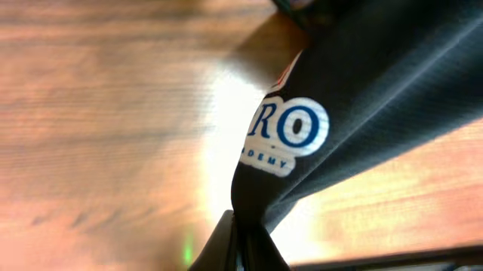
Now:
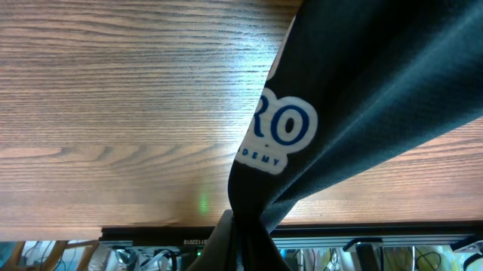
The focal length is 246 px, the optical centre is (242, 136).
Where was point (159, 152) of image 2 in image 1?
[134, 216]
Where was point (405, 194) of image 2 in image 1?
[382, 230]
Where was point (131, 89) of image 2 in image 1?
[100, 166]
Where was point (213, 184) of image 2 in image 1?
[192, 239]
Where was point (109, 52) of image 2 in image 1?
[75, 138]
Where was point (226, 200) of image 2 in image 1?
hidden
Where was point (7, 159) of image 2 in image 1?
out of view
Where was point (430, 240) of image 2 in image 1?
[415, 270]
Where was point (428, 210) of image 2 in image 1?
[407, 241]
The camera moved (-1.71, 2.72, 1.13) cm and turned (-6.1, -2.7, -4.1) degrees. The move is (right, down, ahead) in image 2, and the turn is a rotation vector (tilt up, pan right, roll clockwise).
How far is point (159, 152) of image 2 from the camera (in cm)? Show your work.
Same point in image 1: (134, 216)
Lens distortion: small
Corrected for the turn = (134, 216) rotated by (6.1, 2.7, 4.1) degrees = (146, 180)
Disparity in y = 180 - 152 = 28 px
Pixels from centre = 180 - 136 = 44 px
Depth = (focal length * move down - pixels from centre * move ahead) / disparity = (246 * 2.72 - 44 * 1.13) / 28 = (669.12 - 49.72) / 28 = 619.4 / 28 = 22.1 cm
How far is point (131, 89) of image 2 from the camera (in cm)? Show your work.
Same point in image 1: (100, 166)
Lens distortion: small
Corrected for the turn = (100, 166) rotated by (6.1, 2.7, 4.1) degrees = (115, 130)
Disparity in y = 130 - 89 = 41 px
Pixels from centre = 130 - 136 = -6 px
Depth = (focal length * move down - pixels from centre * move ahead) / disparity = (246 * 2.72 - (-6) * 1.13) / 41 = (669.12 - (-6.78)) / 41 = 675.9 / 41 = 16.5 cm
